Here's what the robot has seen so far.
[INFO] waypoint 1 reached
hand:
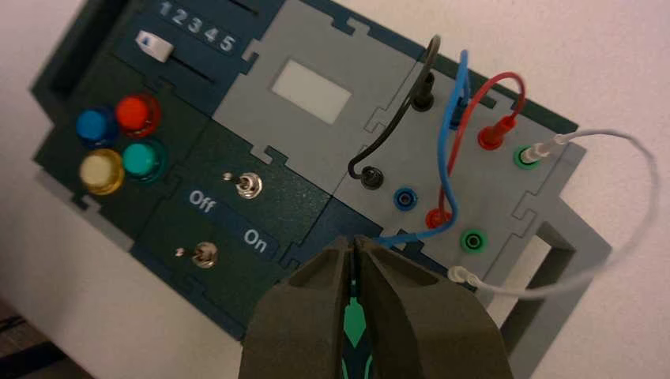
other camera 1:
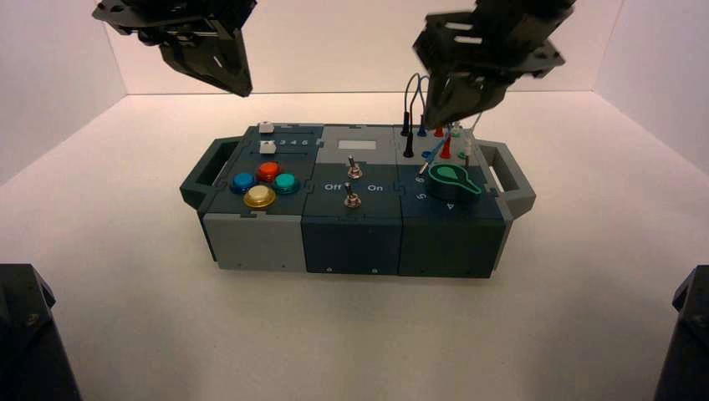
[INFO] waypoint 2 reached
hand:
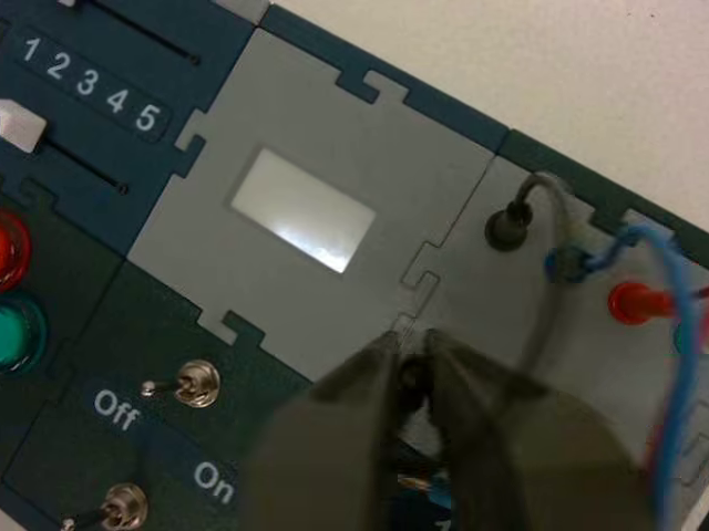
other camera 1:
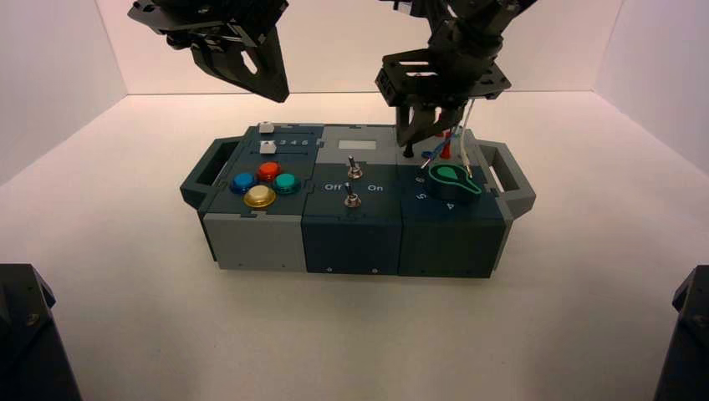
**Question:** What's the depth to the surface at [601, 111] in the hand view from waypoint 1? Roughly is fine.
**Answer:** Around 27 cm.

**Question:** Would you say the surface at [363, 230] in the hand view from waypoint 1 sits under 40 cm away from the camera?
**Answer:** Yes

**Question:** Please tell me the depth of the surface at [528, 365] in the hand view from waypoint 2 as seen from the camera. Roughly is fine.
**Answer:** 15 cm or so.

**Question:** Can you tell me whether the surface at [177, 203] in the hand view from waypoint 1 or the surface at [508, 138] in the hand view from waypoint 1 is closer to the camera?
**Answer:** The surface at [508, 138] in the hand view from waypoint 1, I think.

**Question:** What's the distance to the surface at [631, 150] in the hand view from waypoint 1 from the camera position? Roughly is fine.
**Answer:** Close to 26 cm.

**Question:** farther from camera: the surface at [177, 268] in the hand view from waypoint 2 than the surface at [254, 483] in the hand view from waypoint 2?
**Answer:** Yes

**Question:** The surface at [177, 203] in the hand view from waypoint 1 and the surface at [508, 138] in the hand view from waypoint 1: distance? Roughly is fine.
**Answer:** About 21 cm apart.

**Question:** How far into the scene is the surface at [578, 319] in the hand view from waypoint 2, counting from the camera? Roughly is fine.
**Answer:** 15 cm or so.

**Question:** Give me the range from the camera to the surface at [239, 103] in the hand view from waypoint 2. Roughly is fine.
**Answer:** Depth: 17 cm.

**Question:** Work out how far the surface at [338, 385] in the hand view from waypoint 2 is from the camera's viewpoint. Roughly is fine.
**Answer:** Roughly 10 cm from the viewpoint.

